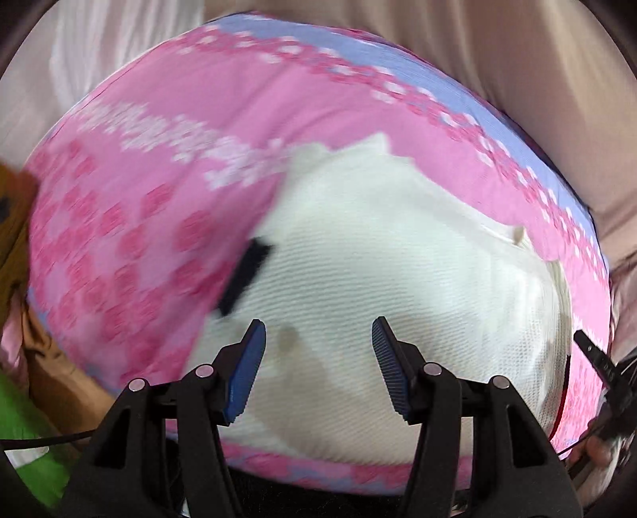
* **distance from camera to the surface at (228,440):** 12.5 cm
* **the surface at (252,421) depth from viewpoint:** 12.7 cm
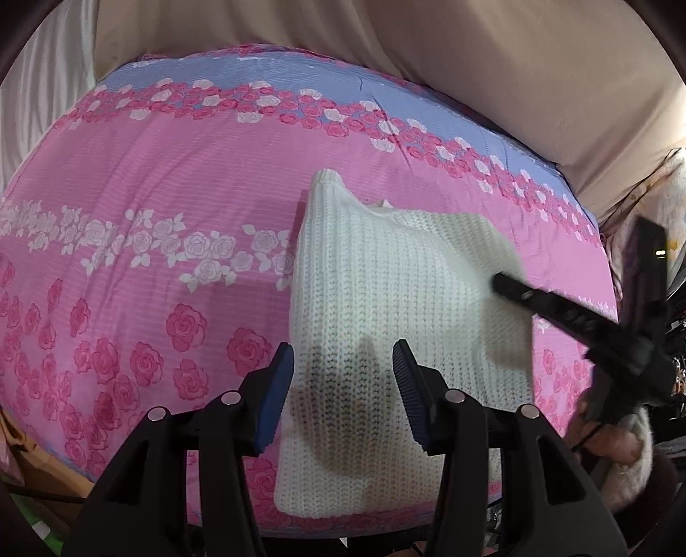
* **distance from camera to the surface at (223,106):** 29.6 cm
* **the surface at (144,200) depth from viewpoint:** 20.9 cm
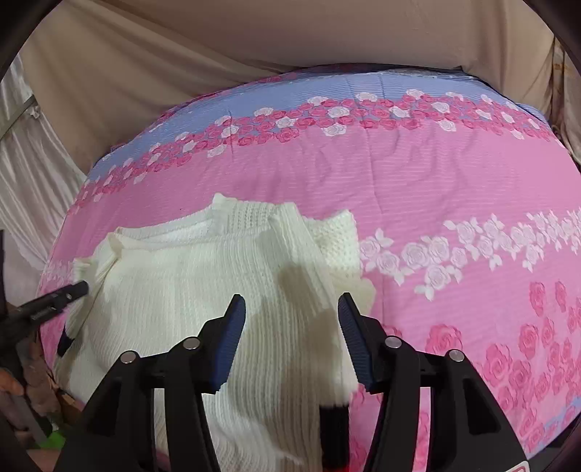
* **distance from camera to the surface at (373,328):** 8.5 cm
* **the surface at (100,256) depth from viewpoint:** 22.0 cm
